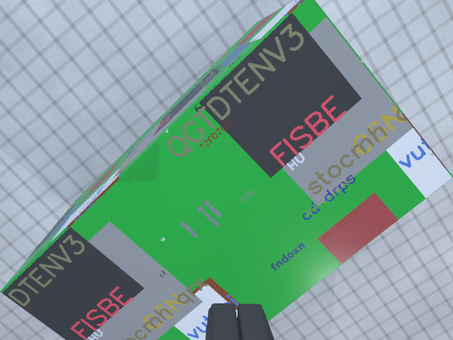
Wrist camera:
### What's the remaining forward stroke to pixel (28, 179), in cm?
13.0 centimetres

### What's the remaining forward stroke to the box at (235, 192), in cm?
3.9 centimetres

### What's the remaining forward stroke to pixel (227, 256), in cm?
3.9 centimetres

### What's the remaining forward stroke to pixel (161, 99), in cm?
13.2 centimetres

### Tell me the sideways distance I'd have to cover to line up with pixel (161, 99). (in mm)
35 millimetres left

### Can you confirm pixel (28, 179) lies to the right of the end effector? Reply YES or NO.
NO

